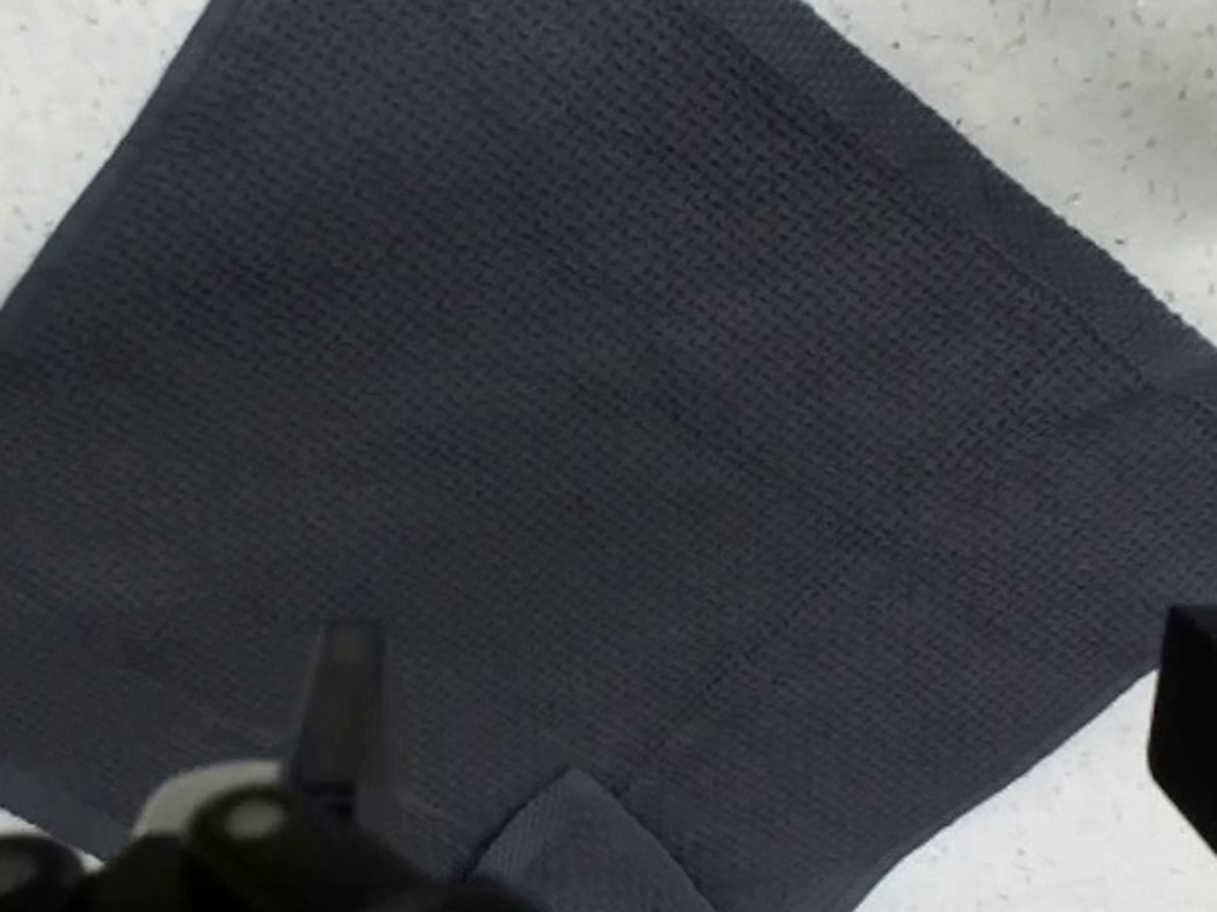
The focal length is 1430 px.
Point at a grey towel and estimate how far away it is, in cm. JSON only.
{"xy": [546, 341], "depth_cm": 39.7}
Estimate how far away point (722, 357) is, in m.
0.40
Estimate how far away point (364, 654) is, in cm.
14.9
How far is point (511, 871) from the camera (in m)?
0.48
